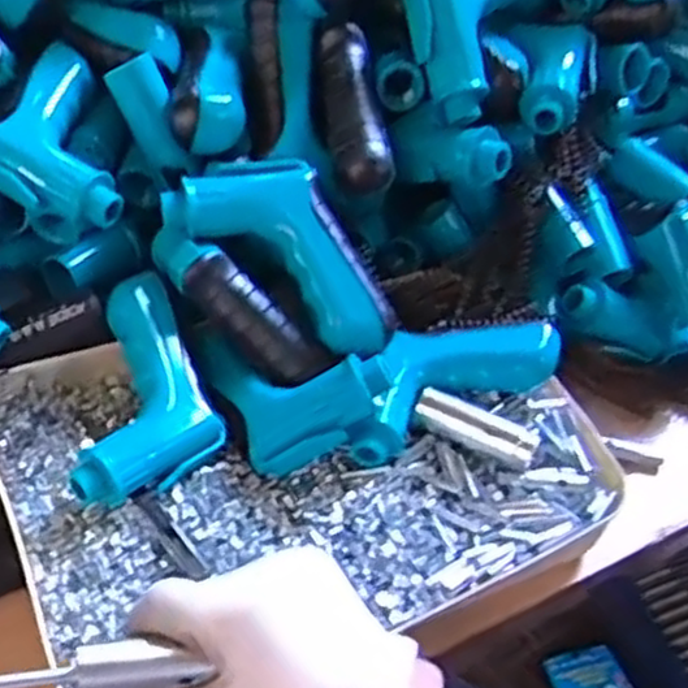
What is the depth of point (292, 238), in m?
0.48
